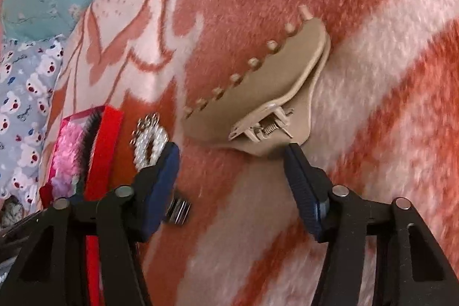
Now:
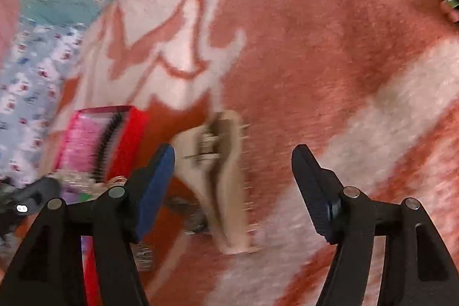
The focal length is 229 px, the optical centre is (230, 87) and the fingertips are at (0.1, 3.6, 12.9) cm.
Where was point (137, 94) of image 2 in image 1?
[113, 93]
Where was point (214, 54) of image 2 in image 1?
[178, 42]
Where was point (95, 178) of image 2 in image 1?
[81, 179]
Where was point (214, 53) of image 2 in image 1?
[178, 41]
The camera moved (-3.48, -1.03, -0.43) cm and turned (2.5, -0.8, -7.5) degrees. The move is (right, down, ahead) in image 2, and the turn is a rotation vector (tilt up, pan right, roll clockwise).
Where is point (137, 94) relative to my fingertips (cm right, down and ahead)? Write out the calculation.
In image 1: (113, 93)
Lens distortion: too large to triangulate
Depth by eye ~ 33.0 cm
Right of the camera ~ -14.2 cm
Down from the camera ~ 1.0 cm
From the fingertips = (right, down, depth) - fingertips = (-14.2, 1.0, 33.0) - (0.1, 3.6, 12.9) = (-14.3, -2.6, 20.1) cm
Between the fingers? no
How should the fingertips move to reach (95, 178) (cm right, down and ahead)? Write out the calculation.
In image 1: (81, 179)
Lens distortion: too large to triangulate
Depth by eye ~ 23.8 cm
Right of the camera ~ -17.2 cm
Down from the camera ~ 11.5 cm
From the fingertips = (right, down, depth) - fingertips = (-17.2, 11.5, 23.8) - (0.1, 3.6, 12.9) = (-17.3, 7.9, 10.9) cm
Between the fingers? no
